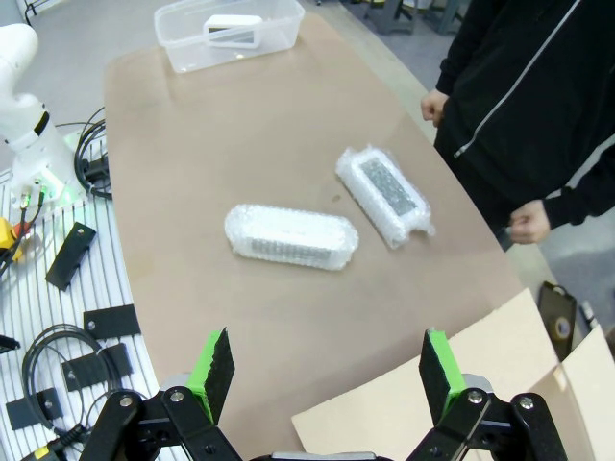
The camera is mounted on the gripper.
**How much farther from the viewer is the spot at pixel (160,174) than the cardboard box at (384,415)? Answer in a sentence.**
Along the optical axis, the spot at pixel (160,174) is offset behind the cardboard box at (384,415) by 24.7 centimetres.

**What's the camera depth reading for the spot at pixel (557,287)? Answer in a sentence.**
The depth at the spot at pixel (557,287) is 146.7 centimetres.

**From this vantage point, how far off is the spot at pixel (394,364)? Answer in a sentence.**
Seen from the camera, the spot at pixel (394,364) lies at a depth of 46.2 centimetres.

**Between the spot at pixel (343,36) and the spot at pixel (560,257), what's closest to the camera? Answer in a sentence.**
In the comparison between the spot at pixel (343,36) and the spot at pixel (560,257), the closer to the camera is the spot at pixel (560,257).

